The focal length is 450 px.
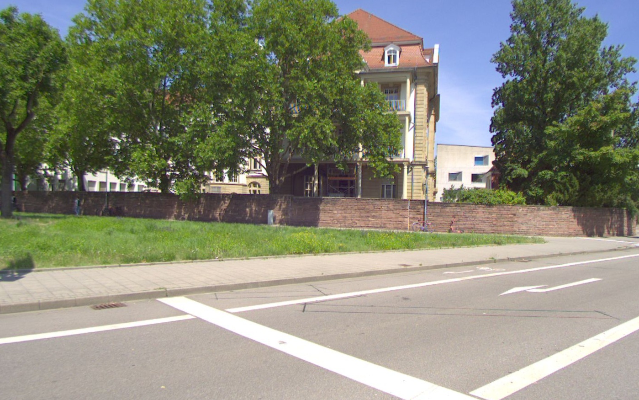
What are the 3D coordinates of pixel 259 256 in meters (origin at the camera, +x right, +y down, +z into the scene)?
(-1.74, 1.57, 13.00)

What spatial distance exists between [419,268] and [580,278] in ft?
13.3

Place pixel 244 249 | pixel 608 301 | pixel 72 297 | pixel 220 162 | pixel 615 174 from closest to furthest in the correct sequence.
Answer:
1. pixel 72 297
2. pixel 608 301
3. pixel 244 249
4. pixel 220 162
5. pixel 615 174

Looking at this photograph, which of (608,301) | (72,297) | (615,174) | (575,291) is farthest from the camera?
(615,174)

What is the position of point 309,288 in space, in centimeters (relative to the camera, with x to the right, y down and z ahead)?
(-21, 176, 930)

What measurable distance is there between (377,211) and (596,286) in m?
23.9

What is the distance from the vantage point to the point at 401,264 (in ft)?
42.5

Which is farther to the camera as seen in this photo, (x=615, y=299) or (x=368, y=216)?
(x=368, y=216)

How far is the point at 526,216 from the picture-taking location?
113ft

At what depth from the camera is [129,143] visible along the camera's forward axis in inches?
1555

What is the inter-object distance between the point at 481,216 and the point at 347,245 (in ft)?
66.5

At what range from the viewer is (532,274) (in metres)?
12.5

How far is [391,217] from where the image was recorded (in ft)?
112

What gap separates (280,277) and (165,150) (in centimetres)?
3008

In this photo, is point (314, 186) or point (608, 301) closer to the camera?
point (608, 301)

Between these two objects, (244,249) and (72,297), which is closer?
(72,297)

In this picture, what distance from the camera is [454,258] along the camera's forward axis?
15094mm

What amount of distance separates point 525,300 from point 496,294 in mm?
657

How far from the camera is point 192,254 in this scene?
38.5ft

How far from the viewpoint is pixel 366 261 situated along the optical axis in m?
13.2

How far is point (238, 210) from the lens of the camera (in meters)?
37.2

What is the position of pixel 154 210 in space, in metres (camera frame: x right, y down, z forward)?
(-14.69, 0.94, 40.07)

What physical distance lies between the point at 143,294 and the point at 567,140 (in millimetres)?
43387
